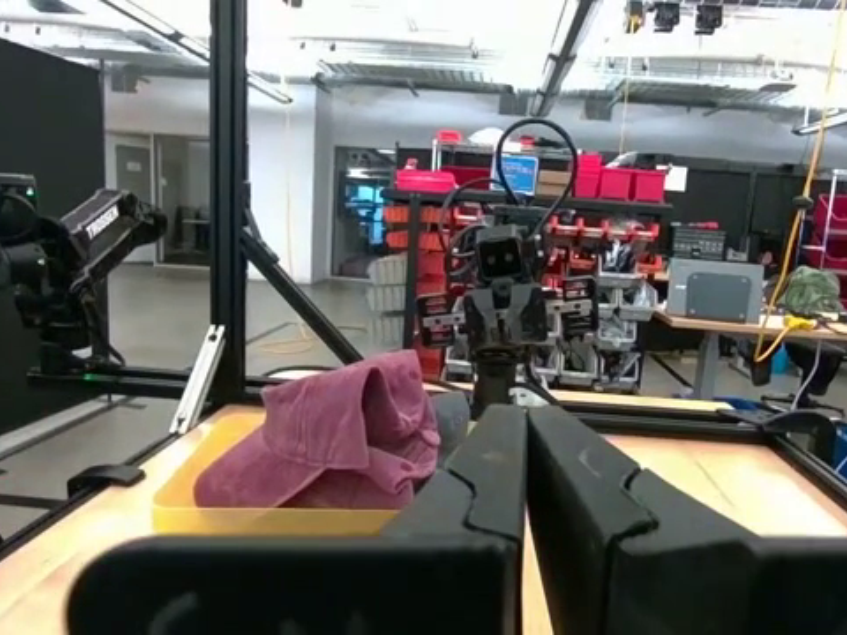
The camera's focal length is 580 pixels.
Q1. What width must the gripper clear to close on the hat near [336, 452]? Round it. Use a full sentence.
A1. To fit around the hat near [336, 452], the fingers should spread 4 inches.

